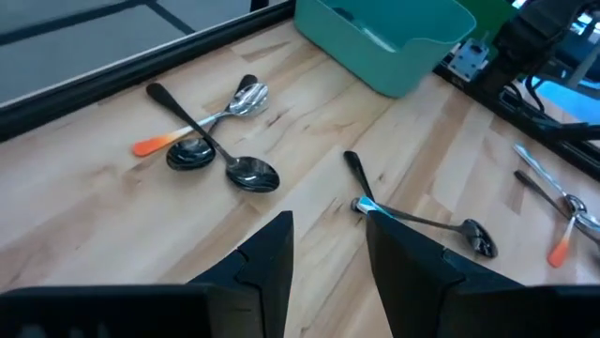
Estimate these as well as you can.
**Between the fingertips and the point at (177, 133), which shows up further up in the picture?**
The point at (177, 133).

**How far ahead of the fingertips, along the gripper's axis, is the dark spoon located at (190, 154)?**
7.9 inches.

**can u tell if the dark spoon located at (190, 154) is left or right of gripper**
Left.

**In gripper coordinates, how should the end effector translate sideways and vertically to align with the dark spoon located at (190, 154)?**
4.9 inches left, 1.3 inches down.

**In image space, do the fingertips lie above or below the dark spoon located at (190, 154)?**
Below.

